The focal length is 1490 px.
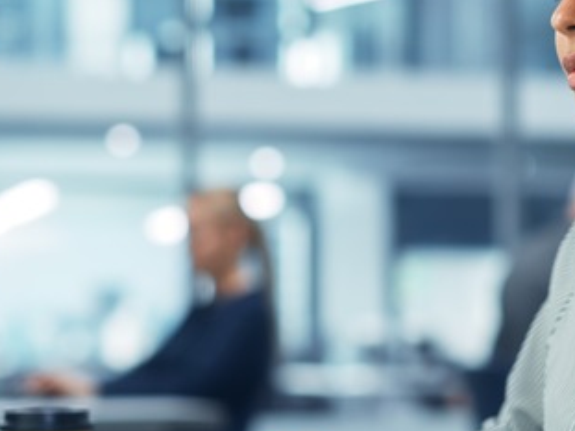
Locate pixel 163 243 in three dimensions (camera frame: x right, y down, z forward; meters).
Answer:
(-0.45, 0.10, 5.54)

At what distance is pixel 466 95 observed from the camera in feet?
18.9

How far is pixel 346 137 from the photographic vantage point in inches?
229

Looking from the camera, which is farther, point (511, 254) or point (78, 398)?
point (511, 254)

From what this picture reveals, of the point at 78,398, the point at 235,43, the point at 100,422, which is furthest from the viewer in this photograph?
the point at 235,43

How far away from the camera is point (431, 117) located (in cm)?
581

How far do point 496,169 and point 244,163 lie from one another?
0.98 meters

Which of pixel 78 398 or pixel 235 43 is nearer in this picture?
pixel 78 398

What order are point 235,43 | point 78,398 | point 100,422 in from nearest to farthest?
point 100,422
point 78,398
point 235,43

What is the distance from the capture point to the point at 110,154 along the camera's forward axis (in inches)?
220

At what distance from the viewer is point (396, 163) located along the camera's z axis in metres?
5.93

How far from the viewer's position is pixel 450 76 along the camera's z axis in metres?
5.77

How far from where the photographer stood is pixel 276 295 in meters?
4.19

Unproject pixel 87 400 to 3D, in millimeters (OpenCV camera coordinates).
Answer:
(-502, 468, 3834)

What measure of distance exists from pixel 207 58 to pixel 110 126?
44 cm

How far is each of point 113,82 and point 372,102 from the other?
99 centimetres

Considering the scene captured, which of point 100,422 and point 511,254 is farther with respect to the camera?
point 511,254

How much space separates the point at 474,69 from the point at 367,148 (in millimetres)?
528

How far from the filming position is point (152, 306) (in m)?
5.54

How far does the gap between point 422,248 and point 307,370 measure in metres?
0.67

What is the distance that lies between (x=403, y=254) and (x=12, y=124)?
1556 mm

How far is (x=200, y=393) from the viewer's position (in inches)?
153

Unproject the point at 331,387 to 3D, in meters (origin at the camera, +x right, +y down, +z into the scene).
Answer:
(0.17, 0.64, 5.58)
